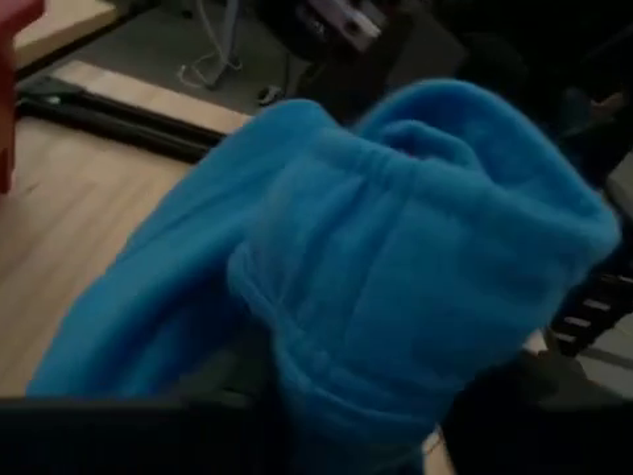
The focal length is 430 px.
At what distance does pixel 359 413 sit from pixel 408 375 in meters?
0.010

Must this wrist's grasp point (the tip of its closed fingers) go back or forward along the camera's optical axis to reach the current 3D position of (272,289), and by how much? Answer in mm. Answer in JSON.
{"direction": "back", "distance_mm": 28}

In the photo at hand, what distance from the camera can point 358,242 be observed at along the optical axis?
0.069 m

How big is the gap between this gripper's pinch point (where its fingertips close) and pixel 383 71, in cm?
10.1

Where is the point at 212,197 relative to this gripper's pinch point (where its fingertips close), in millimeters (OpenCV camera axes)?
(-41, -31, 4)

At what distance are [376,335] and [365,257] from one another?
13 millimetres

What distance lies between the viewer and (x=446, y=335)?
6.5 centimetres

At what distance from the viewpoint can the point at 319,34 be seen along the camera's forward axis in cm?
19.0

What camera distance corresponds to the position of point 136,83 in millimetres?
718

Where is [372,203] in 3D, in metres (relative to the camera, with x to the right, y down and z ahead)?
(0.009, -0.005, 0.069)

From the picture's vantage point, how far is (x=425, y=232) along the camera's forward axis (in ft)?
0.215

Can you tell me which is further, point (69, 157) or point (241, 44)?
point (241, 44)

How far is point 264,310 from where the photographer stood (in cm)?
8.4

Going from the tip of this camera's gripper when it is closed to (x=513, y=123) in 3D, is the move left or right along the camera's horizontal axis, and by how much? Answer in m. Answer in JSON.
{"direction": "right", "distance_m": 0.023}

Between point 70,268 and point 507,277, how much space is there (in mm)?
450

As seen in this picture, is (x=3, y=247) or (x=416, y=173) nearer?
(x=416, y=173)

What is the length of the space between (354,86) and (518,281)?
127 mm

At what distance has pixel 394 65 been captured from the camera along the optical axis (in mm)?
159

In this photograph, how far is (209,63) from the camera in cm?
301.8

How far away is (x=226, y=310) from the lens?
109mm

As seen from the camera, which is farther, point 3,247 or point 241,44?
point 241,44

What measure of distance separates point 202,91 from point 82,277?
250.5cm

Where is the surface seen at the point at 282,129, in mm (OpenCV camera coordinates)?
(-9, -28, 112)

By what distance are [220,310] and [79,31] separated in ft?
2.813

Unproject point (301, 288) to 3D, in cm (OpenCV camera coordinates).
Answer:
(-0.3, 0.9, 7.5)

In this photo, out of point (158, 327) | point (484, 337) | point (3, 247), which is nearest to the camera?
point (484, 337)

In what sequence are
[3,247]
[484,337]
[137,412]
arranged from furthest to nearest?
[3,247]
[484,337]
[137,412]
